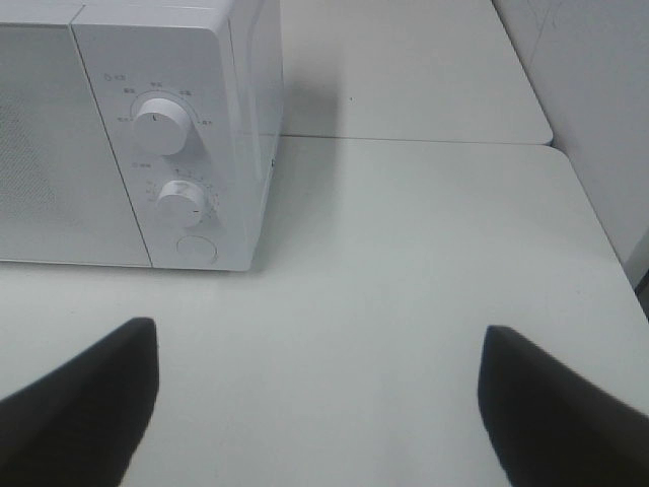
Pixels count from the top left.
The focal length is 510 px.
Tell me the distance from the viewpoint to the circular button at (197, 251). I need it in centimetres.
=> approximately 45.9 centimetres
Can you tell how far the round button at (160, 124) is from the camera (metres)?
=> approximately 0.346 metres
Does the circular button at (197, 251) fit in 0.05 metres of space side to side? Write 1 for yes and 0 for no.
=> 1
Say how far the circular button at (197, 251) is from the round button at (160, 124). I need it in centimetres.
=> approximately 14.6 centimetres
